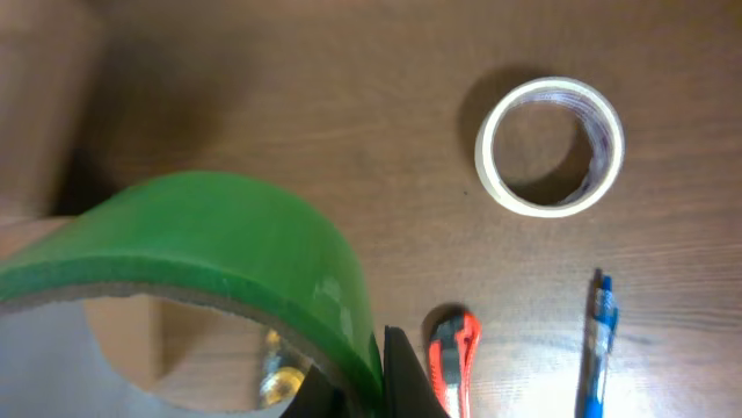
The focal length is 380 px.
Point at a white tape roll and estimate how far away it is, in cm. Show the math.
Location: (562, 92)
Edge pixels: (549, 78), (549, 217)
Apparent span = 217 - 78 = 139 px
Real span ~ 9.1 cm
Depth = focal length * real span / apparent span = 380 * 9.1 / 139 = 24.9 cm
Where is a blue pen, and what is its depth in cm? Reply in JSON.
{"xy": [604, 321], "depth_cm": 26.3}
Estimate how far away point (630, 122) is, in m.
0.266
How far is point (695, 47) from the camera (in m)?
0.262
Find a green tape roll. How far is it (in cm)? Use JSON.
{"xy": [204, 238], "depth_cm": 7.0}
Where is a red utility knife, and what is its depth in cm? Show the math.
Location: (455, 340)
Edge pixels: (429, 361), (471, 366)
Apparent span = sqrt((471 - 429)**2 + (366 - 361)**2) = 42 px
Real span ~ 3.1 cm
Depth = focal length * real span / apparent span = 380 * 3.1 / 42 = 28.0 cm
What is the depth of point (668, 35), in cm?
26.3
